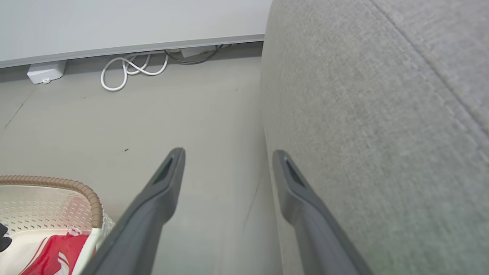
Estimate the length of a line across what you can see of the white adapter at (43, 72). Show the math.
Physical size ≈ 10.3 cm
Edge pixels: (27, 75), (64, 70)
Size in pixels = √((64 − 27)² + (75 − 70)²) = 37 px
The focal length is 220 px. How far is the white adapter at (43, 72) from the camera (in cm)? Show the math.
Depth = focal length × physical size / size in pixels = 220 × 10.3 / 37 = 61.2 cm
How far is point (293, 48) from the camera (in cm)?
19.4
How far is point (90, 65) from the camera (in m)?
0.695
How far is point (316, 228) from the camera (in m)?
0.065
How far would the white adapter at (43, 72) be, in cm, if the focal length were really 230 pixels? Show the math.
Depth = focal length × physical size / size in pixels = 230 × 10.3 / 37 = 64.0 cm
